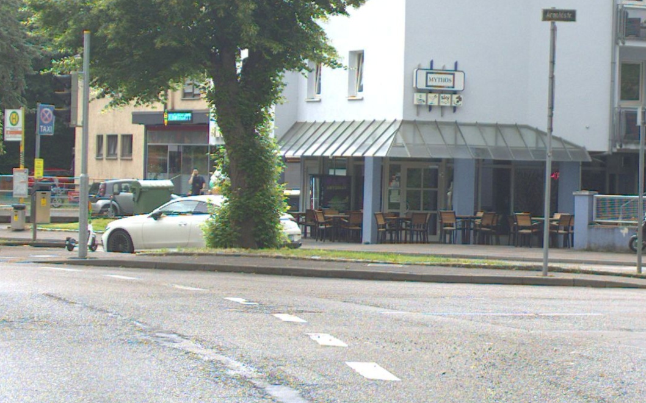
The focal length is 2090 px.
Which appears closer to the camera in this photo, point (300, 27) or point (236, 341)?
point (236, 341)

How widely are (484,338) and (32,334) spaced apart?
437cm

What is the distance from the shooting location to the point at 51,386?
1475cm

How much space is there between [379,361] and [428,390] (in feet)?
7.62

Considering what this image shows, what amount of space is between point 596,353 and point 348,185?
44.5 meters

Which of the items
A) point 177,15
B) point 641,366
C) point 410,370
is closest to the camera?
point 410,370

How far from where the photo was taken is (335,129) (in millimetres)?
60588

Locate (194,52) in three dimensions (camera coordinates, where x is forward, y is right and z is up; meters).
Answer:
(38.59, -2.37, 2.72)

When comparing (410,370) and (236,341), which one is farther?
(236,341)

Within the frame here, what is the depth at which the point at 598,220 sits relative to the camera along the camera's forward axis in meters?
52.3

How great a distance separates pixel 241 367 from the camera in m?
16.5

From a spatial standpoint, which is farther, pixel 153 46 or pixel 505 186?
pixel 505 186

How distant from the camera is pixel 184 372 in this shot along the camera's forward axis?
15.7 meters

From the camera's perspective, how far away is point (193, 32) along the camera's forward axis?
37262 mm

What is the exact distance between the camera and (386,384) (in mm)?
15172

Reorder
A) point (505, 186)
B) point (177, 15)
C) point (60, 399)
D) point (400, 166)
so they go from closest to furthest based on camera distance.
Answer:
point (60, 399)
point (177, 15)
point (400, 166)
point (505, 186)

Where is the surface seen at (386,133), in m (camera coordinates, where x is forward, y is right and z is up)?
(57.71, 1.75, 1.88)

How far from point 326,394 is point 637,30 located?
147 feet

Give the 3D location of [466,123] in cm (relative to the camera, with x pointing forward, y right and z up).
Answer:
(5700, 391, 212)

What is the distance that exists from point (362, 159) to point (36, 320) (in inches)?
1713

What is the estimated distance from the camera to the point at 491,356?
1794cm

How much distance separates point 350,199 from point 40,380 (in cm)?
4833

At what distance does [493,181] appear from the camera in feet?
188
